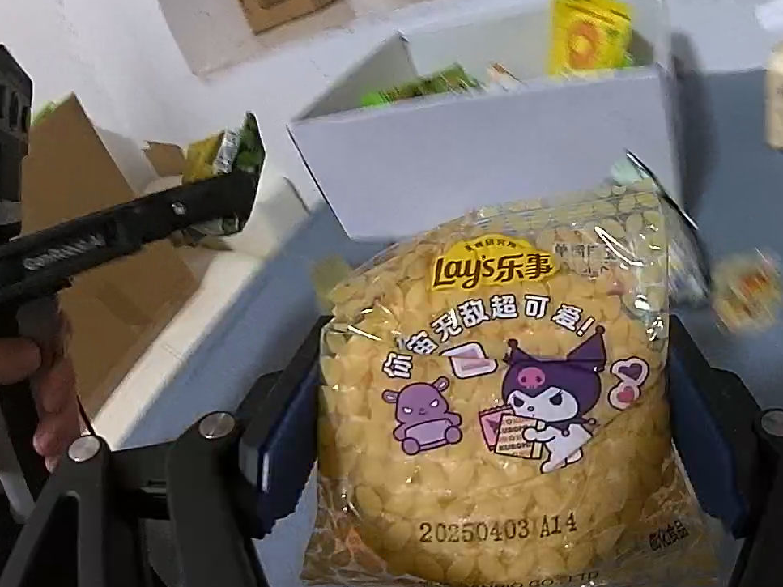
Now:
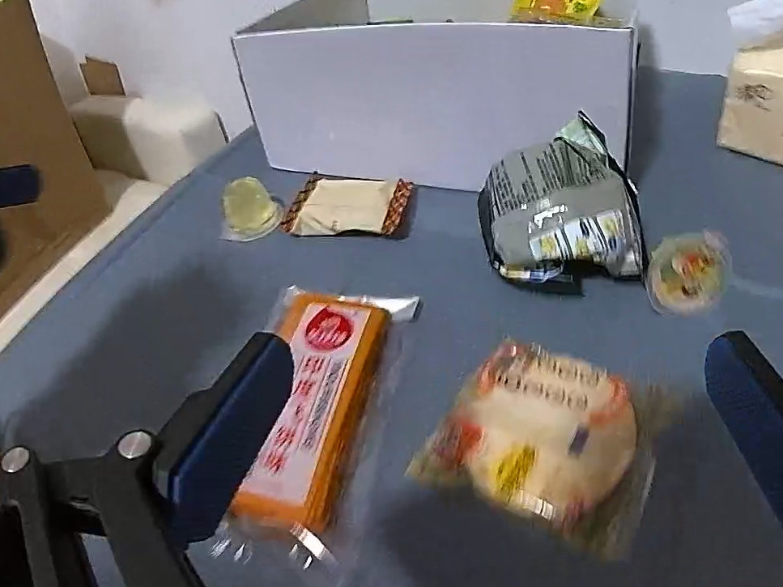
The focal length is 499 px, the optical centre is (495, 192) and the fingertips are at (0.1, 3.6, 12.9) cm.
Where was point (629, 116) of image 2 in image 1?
[675, 145]
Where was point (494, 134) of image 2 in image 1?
[547, 180]
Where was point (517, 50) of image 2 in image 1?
[557, 111]
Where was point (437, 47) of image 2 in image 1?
[484, 119]
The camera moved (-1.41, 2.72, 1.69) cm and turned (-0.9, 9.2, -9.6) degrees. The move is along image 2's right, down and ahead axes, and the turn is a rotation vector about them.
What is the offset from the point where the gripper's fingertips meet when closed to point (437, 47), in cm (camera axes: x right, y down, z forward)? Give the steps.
Same point in image 1: (484, 119)
Lens distortion: small
Without the rotation = (484, 119) rotated by (0.9, -9.2, 9.6) degrees = (416, 102)
Shift in y = 102 - 47 = 55 px
Pixels from centre = 102 - 192 = -90 px
Depth = (focal length × move down - pixels from centre × move ahead) / shift = (499 × 2.72 - (-90) × 1.69) / 55 = (1357.28 - (-152.1)) / 55 = 1509.38 / 55 = 27.4 cm
Right of the camera ≈ -3.3 cm
Down from the camera ≈ -8.3 cm
Offset = (right, down, depth) - fingertips = (-3.3, -8.3, 27.4) - (0.1, 3.6, 12.9) = (-3.4, -11.9, 14.5) cm
Would the fingertips close on that exact spot? no
